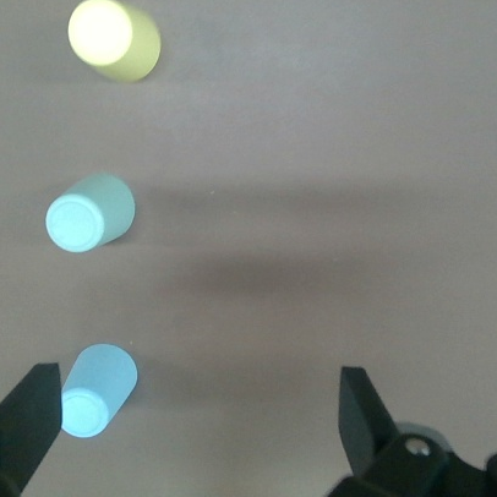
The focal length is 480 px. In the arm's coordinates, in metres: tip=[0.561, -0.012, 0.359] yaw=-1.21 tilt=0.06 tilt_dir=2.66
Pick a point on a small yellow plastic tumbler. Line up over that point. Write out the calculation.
Small yellow plastic tumbler: at (113, 34)
Where the gripper would land: (238, 208)
Offset right in the picture ≈ -0.104 m
Offset up in the picture ≈ 0.167 m
Picture right, in the arm's axes = (cos(yaw), sin(yaw)) = (cos(-1.21), sin(-1.21)) = (0.353, -0.936)
Picture up, in the arm's axes = (-sin(yaw), cos(yaw)) = (0.936, 0.353)
Move = offset right × picture right + offset up × picture up = -0.104 × (0.353, -0.936) + 0.167 × (0.936, 0.353) = (0.120, 0.156) m
New position = tip + move = (0.561, -0.012) + (0.120, 0.156) = (0.681, 0.144) m
Length of the move = √(0.120² + 0.156²) = 0.197 m
Already lined up (within 0.02 m)? 0.197 ≥ 0.02, so no
